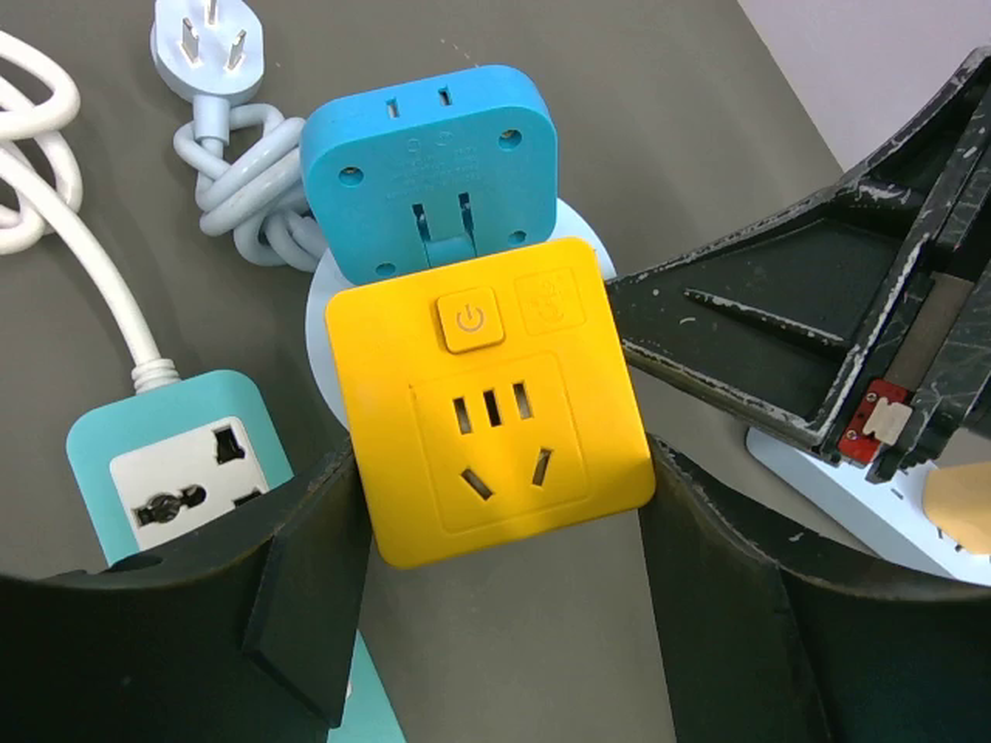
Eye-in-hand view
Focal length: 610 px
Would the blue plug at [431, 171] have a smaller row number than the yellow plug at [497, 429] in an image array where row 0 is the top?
yes
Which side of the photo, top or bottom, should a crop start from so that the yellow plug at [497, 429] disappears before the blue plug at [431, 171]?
bottom
